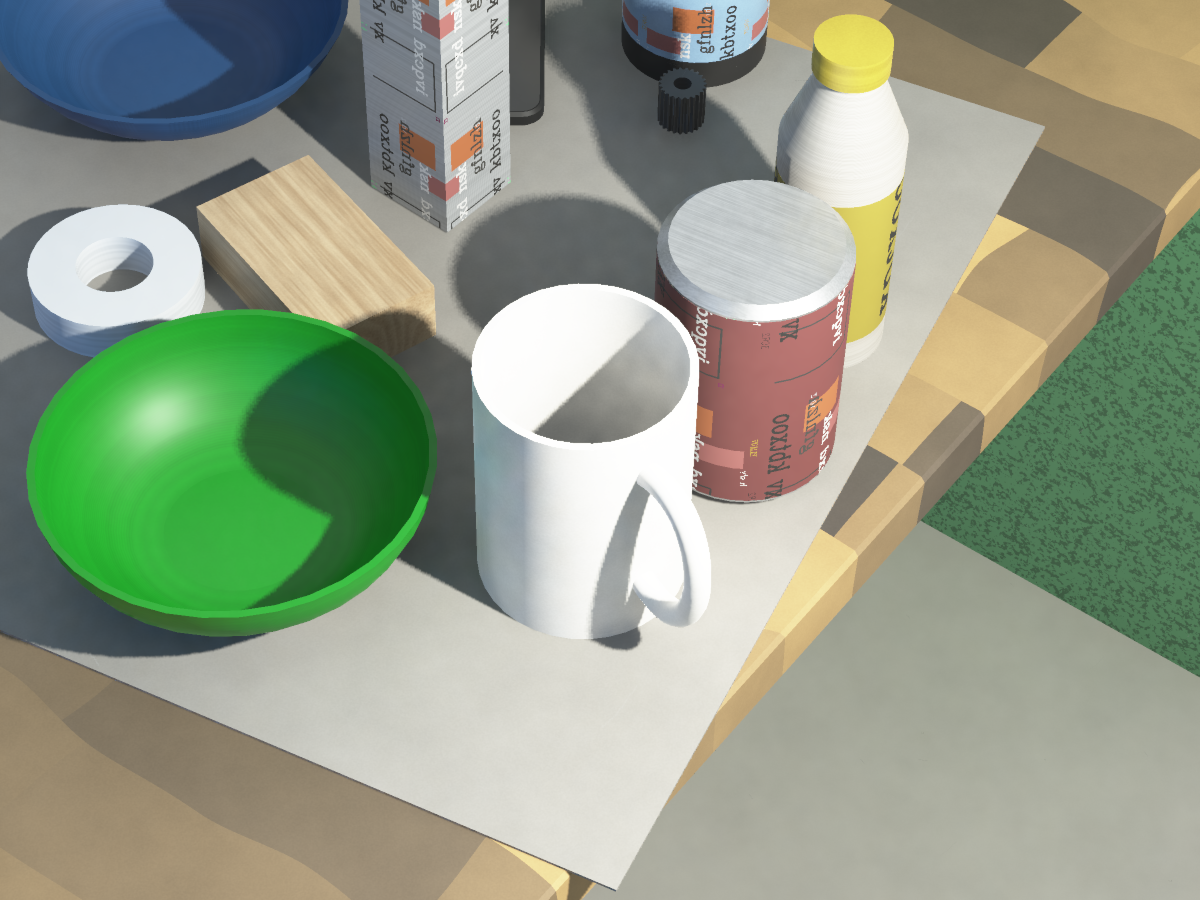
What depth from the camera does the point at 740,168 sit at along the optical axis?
120.4 cm

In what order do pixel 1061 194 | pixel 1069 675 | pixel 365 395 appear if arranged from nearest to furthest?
pixel 365 395, pixel 1061 194, pixel 1069 675

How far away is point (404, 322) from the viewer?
43.98 inches

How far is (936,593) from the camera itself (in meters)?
1.970

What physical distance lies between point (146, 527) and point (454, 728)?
0.151 meters

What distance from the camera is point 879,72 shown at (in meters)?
1.023

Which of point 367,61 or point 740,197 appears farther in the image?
point 367,61

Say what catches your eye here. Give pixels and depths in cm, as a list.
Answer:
- bowl (166, 59): 124.0 cm

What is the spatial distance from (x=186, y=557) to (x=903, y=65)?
0.418 m

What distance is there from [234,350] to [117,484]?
71 millimetres

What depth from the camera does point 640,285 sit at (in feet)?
3.792

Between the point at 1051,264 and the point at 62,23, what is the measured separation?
0.454 meters

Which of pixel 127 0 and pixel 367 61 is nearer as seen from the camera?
pixel 367 61

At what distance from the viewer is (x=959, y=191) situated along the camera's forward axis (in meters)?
1.197

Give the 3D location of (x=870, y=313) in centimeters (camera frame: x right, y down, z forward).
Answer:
(10.9, -5.5, 110.9)

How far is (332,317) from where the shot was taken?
1101mm

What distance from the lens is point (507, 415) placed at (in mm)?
1034

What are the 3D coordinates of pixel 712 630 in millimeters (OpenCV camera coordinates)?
(42, 68, 1036)
